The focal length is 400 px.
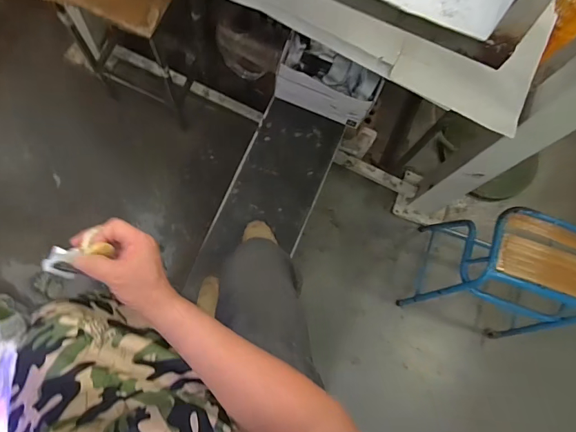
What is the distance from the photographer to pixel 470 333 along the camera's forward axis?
4.778 ft

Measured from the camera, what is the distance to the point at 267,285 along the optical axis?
0.608 metres

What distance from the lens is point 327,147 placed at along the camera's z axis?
4.216ft

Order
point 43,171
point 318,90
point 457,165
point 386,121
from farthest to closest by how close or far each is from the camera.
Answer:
point 386,121 > point 43,171 > point 457,165 > point 318,90

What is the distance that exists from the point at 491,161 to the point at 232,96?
0.960m

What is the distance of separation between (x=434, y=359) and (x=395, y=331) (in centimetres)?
16.1

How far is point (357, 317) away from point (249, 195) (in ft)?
2.141

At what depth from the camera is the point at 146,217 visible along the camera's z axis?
4.864ft

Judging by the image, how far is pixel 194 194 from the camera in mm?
1524

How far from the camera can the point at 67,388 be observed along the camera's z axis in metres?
0.523

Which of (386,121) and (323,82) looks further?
(386,121)

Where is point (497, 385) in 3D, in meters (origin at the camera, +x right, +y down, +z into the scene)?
(0.820, 0.670, 1.581)

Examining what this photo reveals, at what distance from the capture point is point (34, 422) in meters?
0.493

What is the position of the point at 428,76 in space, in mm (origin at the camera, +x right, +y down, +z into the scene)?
(314, -314, 959)

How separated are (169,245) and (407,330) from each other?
920mm

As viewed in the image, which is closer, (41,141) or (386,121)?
(41,141)

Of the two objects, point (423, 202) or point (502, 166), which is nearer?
point (502, 166)

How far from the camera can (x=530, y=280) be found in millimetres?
1111

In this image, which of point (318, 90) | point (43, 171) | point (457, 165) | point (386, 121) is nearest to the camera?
point (318, 90)

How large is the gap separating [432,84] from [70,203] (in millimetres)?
1295

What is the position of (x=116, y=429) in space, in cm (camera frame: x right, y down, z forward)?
(-21.9, 27.1, 47.6)

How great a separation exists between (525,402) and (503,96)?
4.104 feet

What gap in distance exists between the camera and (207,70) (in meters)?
1.541
